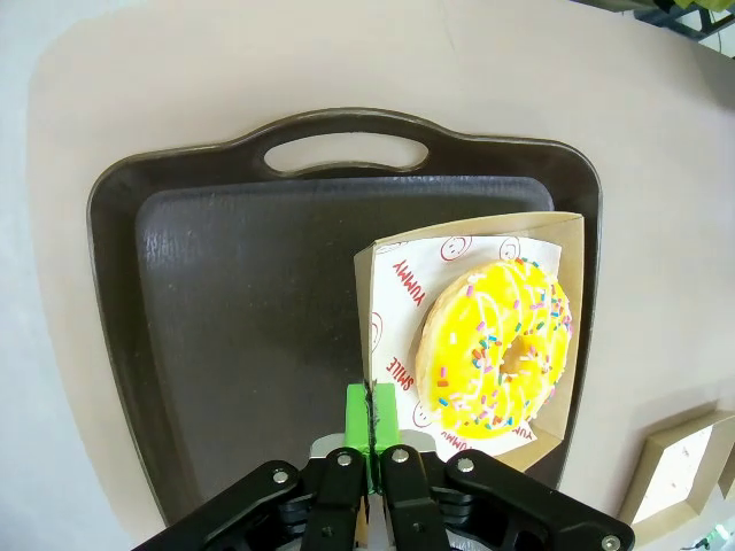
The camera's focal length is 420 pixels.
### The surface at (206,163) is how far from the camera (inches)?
7.8 inches

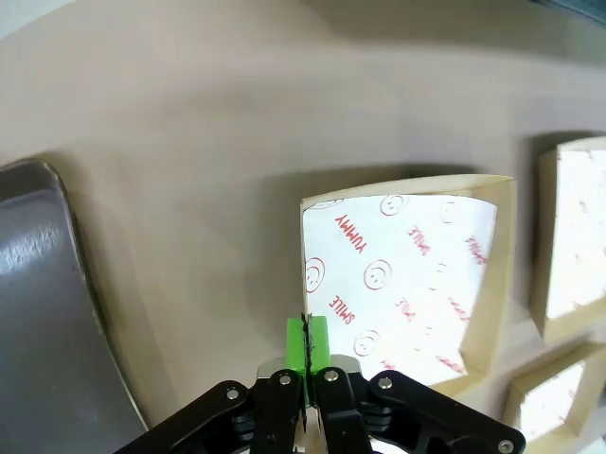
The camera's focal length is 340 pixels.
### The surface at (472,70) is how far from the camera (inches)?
7.1 inches

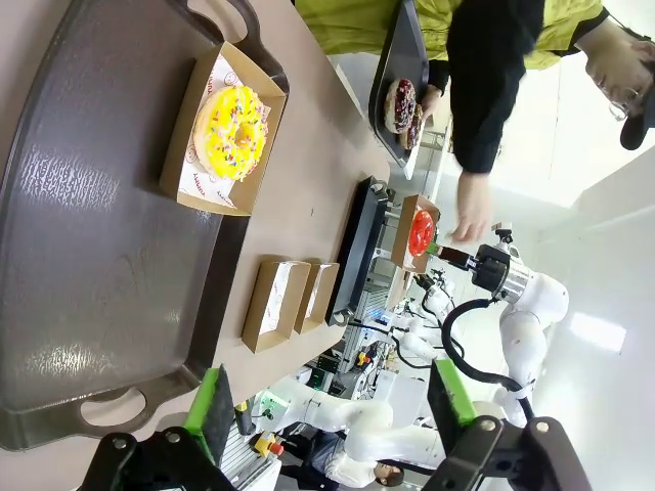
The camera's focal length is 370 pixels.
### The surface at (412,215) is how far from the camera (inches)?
25.7 inches

